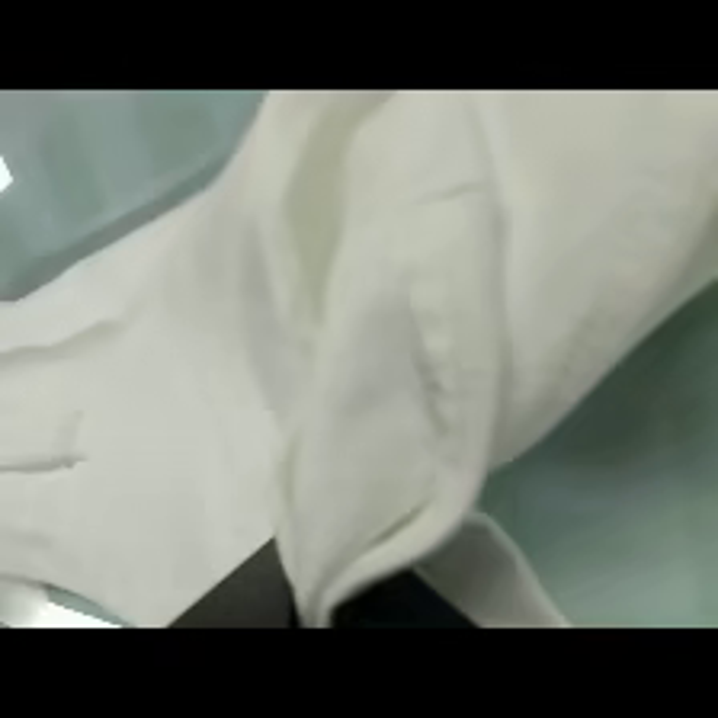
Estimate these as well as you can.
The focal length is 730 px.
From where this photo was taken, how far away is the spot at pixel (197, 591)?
approx. 10.3 in
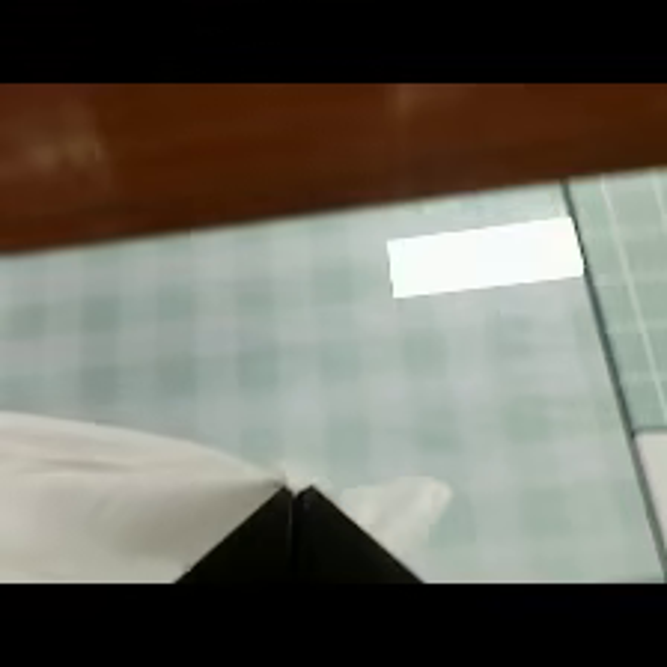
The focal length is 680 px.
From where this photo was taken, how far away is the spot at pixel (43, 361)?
approx. 27.2 in
